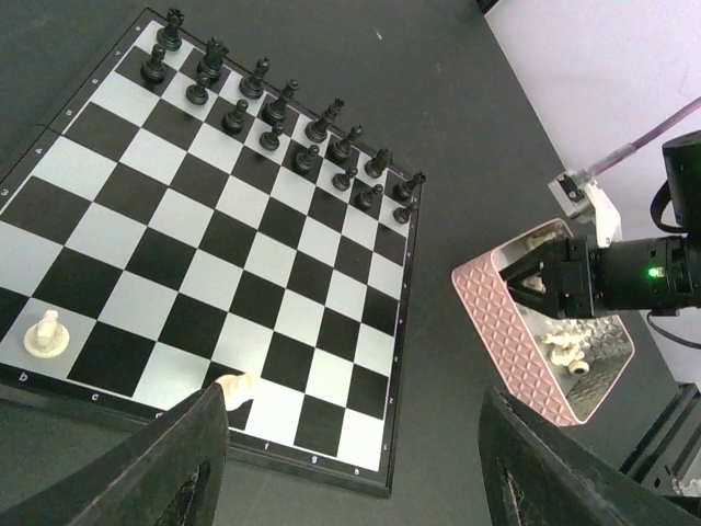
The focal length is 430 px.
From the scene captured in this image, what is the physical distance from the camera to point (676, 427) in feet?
1.806

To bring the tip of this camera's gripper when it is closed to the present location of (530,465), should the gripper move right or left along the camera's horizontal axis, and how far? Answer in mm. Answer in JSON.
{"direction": "right", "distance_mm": 28}

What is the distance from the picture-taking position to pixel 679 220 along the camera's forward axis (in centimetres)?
29.5

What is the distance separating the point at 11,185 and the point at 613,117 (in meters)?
0.755

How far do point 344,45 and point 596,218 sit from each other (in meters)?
0.313

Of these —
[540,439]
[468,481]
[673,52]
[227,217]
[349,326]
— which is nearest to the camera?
[540,439]

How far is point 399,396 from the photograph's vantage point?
314 mm

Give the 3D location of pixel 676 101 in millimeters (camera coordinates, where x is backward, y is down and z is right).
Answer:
(-601, -233, 458)

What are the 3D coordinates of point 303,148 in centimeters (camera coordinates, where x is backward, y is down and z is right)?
(-35.2, -9.6, -4.0)

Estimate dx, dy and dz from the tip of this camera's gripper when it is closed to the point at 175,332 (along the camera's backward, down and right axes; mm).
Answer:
(-147, 5, -101)

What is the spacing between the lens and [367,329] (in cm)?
31.9

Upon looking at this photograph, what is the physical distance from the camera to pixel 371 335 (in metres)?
0.319

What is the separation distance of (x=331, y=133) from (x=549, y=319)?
1.044ft

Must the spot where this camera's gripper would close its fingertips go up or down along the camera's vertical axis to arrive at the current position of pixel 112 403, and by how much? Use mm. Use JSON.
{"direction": "down", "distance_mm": 36}

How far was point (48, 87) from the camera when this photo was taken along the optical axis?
0.270 metres

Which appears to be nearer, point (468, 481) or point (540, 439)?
point (540, 439)

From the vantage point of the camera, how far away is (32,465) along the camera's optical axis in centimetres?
20.0

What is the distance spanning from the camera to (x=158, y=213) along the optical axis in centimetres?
26.3

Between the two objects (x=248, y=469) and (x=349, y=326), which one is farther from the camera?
(x=349, y=326)

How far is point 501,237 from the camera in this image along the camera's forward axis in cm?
49.8

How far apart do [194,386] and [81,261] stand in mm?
91

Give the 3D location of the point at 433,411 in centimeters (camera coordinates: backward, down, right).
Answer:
(-34.4, 11.7, 6.5)

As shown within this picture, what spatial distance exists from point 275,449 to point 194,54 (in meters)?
0.291

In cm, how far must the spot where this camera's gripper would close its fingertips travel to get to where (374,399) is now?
21.3

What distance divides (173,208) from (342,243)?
126 mm

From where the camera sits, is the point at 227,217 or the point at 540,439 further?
the point at 227,217

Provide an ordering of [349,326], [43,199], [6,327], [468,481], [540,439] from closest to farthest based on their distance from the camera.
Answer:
[540,439]
[6,327]
[43,199]
[349,326]
[468,481]
